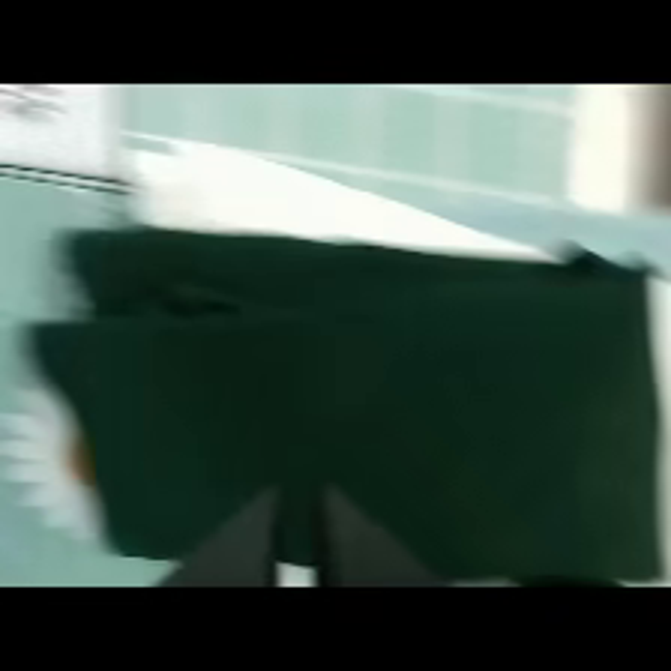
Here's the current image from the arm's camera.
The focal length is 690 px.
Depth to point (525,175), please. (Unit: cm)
I'd estimate 44.8 cm.
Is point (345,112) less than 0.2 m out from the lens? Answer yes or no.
no
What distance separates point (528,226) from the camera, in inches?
It's roughly 17.6 in from the lens.
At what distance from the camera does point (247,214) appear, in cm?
Maybe 45.5 cm.
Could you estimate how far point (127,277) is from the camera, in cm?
I'd say 43.1 cm.
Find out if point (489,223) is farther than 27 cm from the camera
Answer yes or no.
yes
